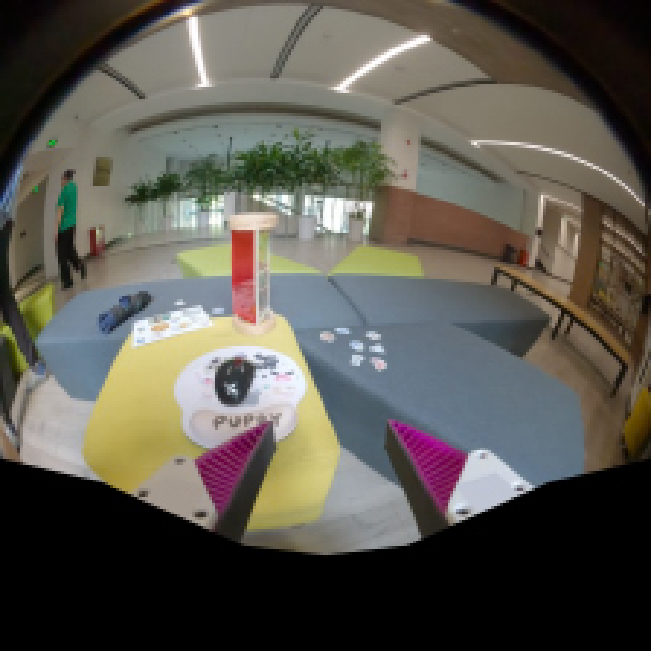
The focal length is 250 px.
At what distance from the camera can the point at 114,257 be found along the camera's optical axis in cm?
326.9

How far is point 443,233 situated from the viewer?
506.6 centimetres

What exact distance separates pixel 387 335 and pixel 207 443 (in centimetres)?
53.2

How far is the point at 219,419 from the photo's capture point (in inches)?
11.88

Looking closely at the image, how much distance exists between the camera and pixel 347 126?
4.65 m

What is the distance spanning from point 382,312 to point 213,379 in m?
0.59

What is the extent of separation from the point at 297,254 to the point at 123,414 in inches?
121.83

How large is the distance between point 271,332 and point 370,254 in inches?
50.20

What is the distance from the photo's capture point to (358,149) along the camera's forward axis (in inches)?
140.75

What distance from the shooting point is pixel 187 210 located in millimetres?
4986

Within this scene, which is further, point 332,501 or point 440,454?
point 332,501

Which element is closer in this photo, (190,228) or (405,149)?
(405,149)

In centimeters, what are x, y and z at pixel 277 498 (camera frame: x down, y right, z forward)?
(30.1, -8.4, 36.0)

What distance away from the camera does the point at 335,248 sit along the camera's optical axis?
145.40 inches

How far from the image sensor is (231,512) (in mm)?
69

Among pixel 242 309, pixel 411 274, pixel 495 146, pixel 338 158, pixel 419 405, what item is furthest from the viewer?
pixel 495 146

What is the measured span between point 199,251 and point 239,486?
1.63 m

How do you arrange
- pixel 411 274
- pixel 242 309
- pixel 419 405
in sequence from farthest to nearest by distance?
pixel 411 274
pixel 242 309
pixel 419 405

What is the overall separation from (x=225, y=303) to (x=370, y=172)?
409.6cm

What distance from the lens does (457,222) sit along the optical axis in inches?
195.69

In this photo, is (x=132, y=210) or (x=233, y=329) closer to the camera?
(x=233, y=329)

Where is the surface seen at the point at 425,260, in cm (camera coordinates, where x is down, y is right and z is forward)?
(-104.1, 160.0, 377.3)

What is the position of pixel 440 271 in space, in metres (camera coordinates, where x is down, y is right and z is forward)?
(-0.739, 1.587, 3.230)
